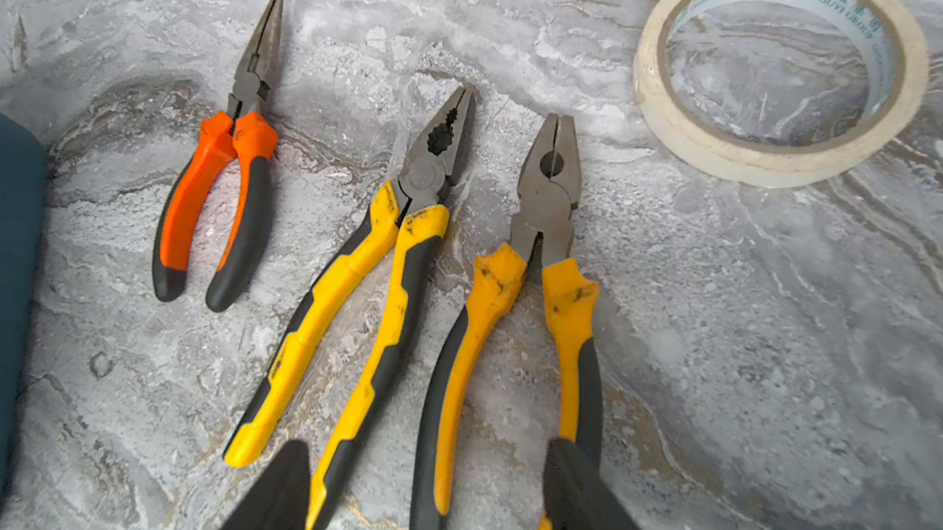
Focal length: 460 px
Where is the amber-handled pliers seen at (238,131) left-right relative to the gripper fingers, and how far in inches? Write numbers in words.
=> Left by four inches.
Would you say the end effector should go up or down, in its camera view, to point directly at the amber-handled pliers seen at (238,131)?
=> Up.
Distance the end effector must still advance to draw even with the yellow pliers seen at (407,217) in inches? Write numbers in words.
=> Four inches.
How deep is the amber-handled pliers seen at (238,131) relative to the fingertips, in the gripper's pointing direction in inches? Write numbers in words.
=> Six inches.
